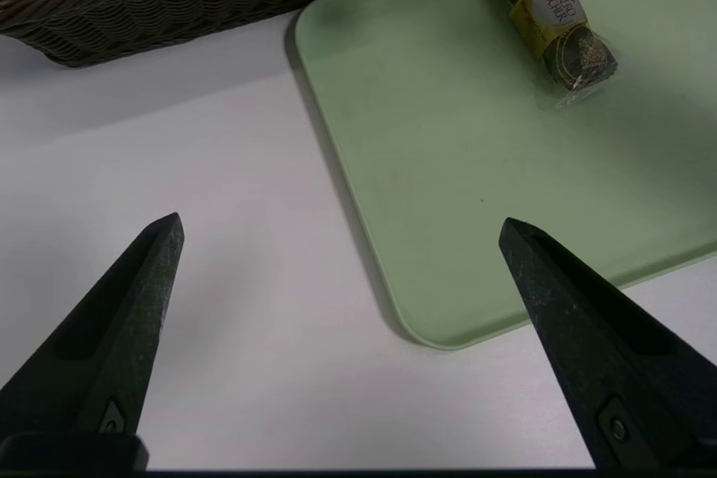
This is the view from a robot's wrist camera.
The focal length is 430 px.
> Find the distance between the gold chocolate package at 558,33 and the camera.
Around 29.3 cm.
